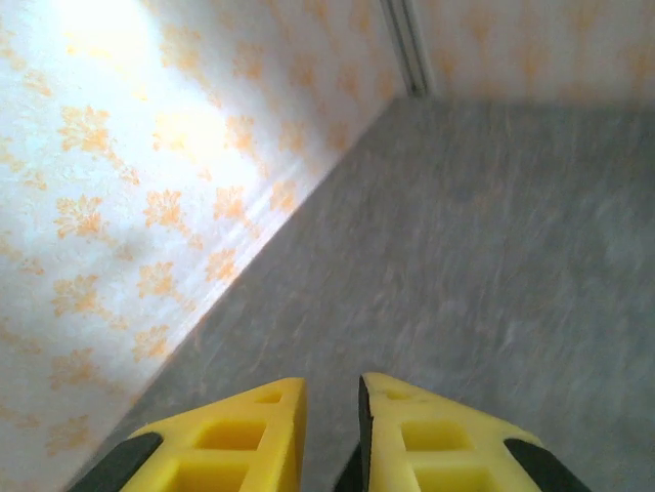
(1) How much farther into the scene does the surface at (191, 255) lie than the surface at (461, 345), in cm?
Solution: 14.6 centimetres
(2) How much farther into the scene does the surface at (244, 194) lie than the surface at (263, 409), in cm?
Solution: 50.9 centimetres
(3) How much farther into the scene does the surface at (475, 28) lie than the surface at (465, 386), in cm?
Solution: 23.2 centimetres
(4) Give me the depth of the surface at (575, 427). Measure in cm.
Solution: 32.7 centimetres
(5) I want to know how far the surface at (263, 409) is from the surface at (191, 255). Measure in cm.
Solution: 50.9 centimetres
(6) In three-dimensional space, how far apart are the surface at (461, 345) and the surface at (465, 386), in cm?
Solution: 4.2 centimetres
